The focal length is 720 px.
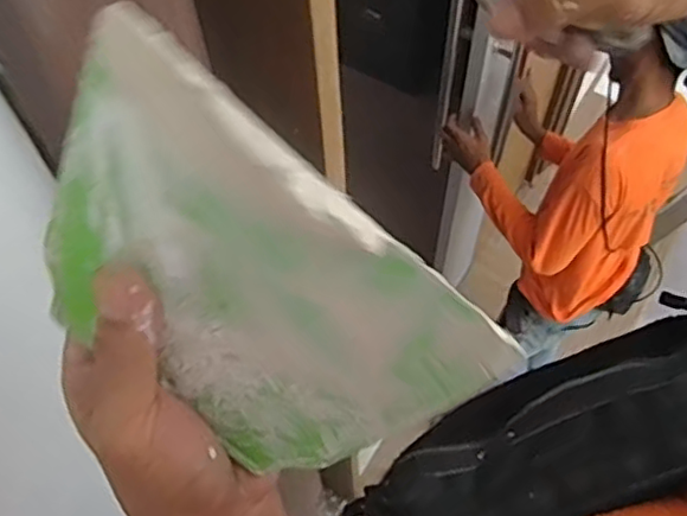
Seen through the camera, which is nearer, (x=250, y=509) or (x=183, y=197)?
(x=183, y=197)

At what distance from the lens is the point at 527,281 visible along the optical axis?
1.74 metres

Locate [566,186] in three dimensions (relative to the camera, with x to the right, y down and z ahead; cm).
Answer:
(43.5, -13.8, 137.7)

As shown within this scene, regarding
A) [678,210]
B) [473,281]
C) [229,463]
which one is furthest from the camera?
[473,281]

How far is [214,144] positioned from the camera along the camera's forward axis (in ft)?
0.78

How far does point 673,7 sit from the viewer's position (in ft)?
1.05

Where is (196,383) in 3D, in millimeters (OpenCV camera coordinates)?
(-59, 51, 295)

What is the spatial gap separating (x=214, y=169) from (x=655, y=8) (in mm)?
218

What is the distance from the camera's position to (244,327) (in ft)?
0.88

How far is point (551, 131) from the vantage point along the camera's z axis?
186.6 centimetres

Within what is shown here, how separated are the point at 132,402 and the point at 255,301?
62mm

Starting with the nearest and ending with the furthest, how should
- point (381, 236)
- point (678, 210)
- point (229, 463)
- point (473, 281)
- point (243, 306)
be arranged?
point (381, 236) < point (243, 306) < point (229, 463) < point (678, 210) < point (473, 281)

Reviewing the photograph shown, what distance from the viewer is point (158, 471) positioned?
0.924 feet

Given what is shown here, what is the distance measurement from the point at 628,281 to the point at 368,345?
1.60 metres

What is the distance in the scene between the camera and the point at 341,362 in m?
0.26

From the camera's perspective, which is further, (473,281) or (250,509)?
(473,281)

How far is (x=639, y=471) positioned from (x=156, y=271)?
8.75 inches

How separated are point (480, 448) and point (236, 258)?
0.17 metres

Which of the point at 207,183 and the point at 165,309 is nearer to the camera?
the point at 207,183

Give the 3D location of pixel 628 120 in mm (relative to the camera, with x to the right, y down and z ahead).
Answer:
(544, -262, 1343)

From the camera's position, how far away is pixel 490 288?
268.6 centimetres

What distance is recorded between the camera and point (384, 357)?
0.838 ft

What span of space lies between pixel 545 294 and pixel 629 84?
0.56m
